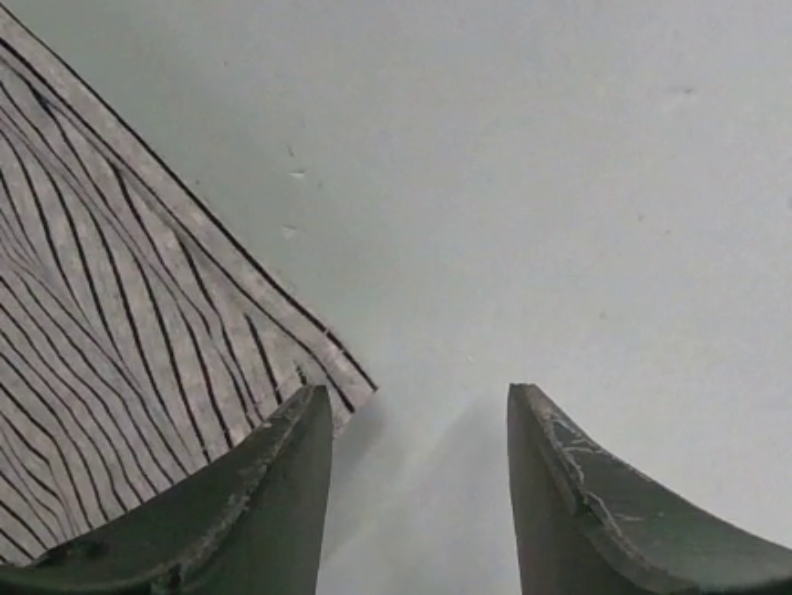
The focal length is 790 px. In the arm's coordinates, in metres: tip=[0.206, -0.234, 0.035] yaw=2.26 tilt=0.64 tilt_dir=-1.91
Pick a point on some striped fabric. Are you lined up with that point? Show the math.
Striped fabric: at (13, 338)
Going straight down, the gripper lands at: (460, 354)
Error right in the image ~ -0.127 m
Error up in the image ~ -0.012 m, after correcting for the viewing angle (in raw pixels, the point is above the landing spot)
Image right, in the arm's axes = (cos(yaw), sin(yaw)) = (cos(2.26), sin(2.26)) = (-0.636, 0.772)
Image up, in the arm's axes = (-sin(yaw), cos(yaw)) = (-0.772, -0.636)
Move = error right * image right + error up * image up = -0.127 * (-0.636, 0.772) + (-0.012) * (-0.772, -0.636) = (0.090, -0.090) m
Target = tip + move = (0.206, -0.234) + (0.090, -0.090) = (0.296, -0.324) m
Length of the move = sqrt(0.090**2 + (-0.090)**2) = 0.127 m
Lined up (within 0.02 m)? 0.127 >= 0.02, so no
